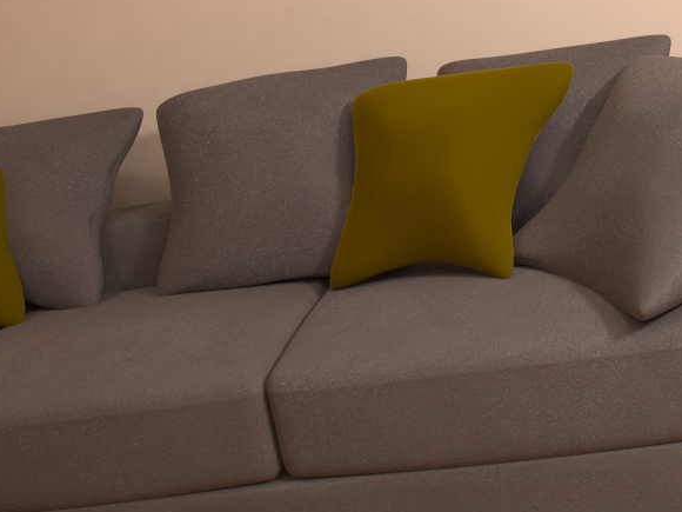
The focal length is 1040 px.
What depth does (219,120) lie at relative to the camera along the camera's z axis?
9.71 ft

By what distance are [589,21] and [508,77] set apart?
2.83 feet

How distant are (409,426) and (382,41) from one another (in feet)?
5.36

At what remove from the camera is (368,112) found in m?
2.73

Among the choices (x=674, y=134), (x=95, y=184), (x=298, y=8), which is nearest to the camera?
(x=674, y=134)

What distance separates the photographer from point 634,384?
2047 mm

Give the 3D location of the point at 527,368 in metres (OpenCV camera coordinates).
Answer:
(0.37, 0.23, 2.08)

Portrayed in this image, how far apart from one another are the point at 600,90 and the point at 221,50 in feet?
4.63

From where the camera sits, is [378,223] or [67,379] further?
[378,223]

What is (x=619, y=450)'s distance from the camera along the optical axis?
211 cm

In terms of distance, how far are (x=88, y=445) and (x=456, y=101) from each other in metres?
1.18

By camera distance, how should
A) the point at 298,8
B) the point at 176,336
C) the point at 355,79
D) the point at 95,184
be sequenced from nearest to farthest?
the point at 176,336, the point at 355,79, the point at 95,184, the point at 298,8

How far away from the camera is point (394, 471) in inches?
87.1

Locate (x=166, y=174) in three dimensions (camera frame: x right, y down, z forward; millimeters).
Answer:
(-608, -284, 3666)

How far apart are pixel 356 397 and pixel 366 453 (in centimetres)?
13

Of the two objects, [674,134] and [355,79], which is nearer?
[674,134]

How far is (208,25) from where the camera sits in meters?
3.50

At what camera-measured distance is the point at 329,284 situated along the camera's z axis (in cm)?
295

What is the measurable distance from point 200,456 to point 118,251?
116 centimetres

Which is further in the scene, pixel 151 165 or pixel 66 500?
pixel 151 165

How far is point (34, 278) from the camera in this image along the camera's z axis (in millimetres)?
3153

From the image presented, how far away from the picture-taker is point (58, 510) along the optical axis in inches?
93.8

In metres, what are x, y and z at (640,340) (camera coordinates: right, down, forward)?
(0.59, 0.17, 2.03)
